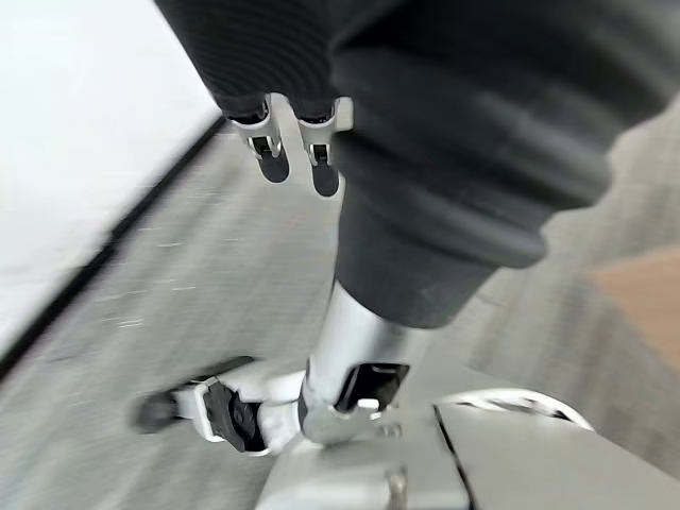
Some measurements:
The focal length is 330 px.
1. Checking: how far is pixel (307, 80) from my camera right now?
Around 7.6 cm
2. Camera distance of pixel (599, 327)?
Around 71.3 cm
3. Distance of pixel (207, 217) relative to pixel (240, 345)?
Around 24.7 cm
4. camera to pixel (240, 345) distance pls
Around 58.0 cm
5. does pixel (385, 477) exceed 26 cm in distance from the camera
No
